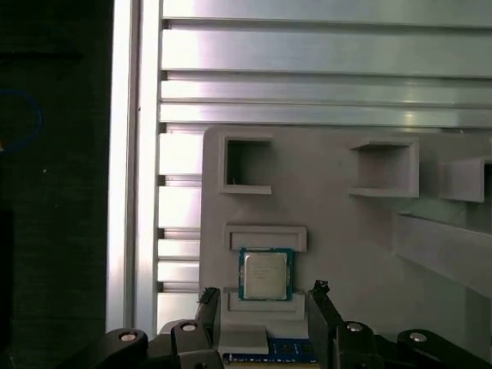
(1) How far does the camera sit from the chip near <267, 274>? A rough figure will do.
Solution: about 24cm
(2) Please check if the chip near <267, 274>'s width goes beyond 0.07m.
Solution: no
